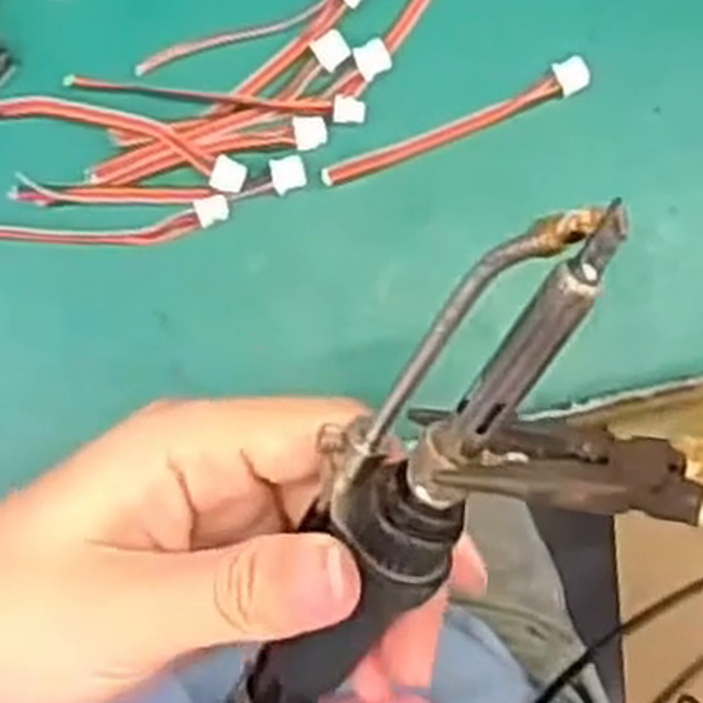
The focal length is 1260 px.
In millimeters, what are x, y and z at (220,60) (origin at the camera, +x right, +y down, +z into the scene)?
(-34, -75, 340)

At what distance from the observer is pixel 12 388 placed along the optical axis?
0.335 metres

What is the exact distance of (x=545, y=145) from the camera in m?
0.346

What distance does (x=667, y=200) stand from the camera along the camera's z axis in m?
0.350

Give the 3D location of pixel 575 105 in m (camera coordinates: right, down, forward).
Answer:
(0.061, -0.066, 0.347)

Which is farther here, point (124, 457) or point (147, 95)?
point (147, 95)

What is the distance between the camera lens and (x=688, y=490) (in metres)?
0.229

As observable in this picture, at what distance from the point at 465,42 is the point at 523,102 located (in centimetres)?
2.2

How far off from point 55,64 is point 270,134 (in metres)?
0.057

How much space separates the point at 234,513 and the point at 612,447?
0.259 ft

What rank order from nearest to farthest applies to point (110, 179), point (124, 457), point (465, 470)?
1. point (465, 470)
2. point (124, 457)
3. point (110, 179)

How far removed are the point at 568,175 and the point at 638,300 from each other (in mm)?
39

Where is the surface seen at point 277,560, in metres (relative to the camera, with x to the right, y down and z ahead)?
(-0.014, 0.039, 0.231)

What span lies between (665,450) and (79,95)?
0.183 m

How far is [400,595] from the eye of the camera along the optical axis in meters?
0.229

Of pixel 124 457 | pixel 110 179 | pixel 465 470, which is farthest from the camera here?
pixel 110 179

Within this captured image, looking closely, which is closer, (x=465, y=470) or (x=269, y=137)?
(x=465, y=470)

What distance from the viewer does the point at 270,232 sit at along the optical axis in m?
0.338

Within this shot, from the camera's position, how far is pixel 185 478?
0.253 meters

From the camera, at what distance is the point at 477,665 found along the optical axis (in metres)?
0.489

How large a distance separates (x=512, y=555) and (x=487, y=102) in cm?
25.9

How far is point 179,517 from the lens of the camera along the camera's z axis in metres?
0.253

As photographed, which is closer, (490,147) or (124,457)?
(124,457)
